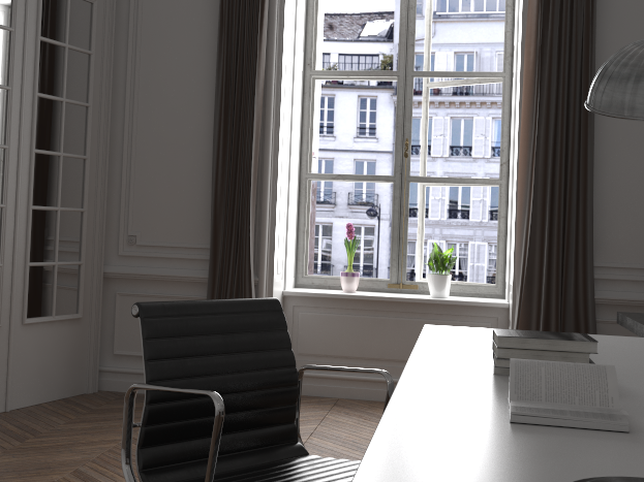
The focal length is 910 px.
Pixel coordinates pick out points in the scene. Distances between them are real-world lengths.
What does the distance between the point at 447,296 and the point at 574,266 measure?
0.95m

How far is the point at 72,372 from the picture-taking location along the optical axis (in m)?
5.71

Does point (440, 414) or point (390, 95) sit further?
point (390, 95)

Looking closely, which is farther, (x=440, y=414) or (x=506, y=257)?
(x=506, y=257)

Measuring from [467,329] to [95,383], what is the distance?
3117 millimetres

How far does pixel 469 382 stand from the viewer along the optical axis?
2321mm

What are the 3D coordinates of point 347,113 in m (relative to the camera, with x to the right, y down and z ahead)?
(0.26, -1.31, 9.26)

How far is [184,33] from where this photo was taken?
590 cm

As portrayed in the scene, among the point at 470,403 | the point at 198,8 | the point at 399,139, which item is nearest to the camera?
the point at 470,403

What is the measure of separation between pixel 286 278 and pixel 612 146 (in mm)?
2242

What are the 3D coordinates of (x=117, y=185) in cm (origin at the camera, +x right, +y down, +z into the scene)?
(-135, -37, 598)

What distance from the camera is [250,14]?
5731mm

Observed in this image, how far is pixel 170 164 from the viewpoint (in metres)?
5.92

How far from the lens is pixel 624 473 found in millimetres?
1492

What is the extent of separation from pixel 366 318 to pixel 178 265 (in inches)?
50.6

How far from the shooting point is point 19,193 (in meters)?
5.18

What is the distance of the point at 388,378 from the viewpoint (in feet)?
7.61

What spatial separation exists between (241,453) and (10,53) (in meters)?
3.51

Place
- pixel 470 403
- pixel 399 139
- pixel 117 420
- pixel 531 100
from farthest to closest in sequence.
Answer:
1. pixel 399 139
2. pixel 531 100
3. pixel 117 420
4. pixel 470 403

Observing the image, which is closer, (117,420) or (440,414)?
(440,414)

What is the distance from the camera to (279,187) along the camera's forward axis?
5.87m

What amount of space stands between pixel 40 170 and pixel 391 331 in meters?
2.45

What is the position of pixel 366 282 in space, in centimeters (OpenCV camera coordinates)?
(31, 29, 638)
